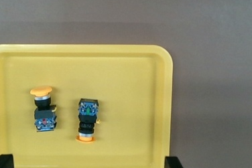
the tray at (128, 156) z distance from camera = 509 mm.
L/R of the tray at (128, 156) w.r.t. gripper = Right.
